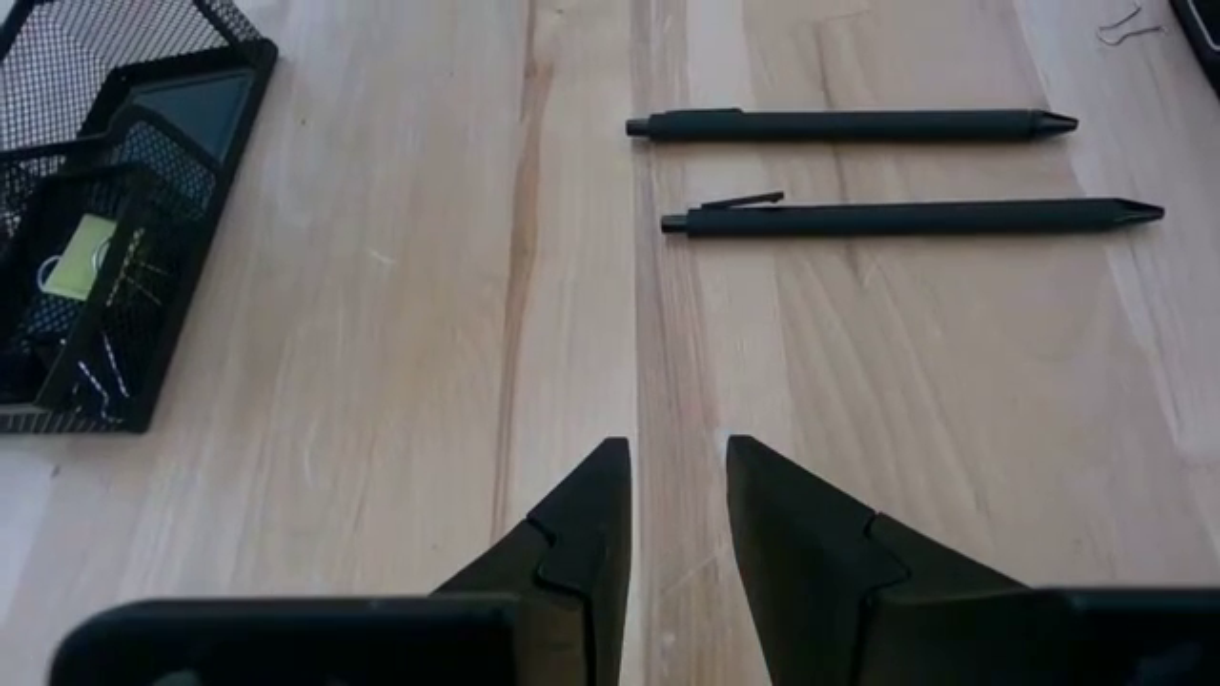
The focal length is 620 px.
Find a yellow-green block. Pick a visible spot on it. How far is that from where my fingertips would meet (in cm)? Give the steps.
Where the fingertips would meet: at (672, 458), depth ≈ 11.0 cm
Yellow-green block: at (82, 252), depth ≈ 23.9 cm
Ahead = object depth - fingertip depth = 23.9 - 11.0 = 12.9 cm
Right of the fingertips ≈ -21.9 cm
Down from the fingertips ≈ -5.7 cm
Total distance = √(ahead² + right² + down²) = √(12.9² + (-21.9)² + (-5.7)²) = 26.0 cm
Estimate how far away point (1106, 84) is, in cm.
20.0
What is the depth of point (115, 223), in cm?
23.9
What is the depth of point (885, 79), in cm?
22.1
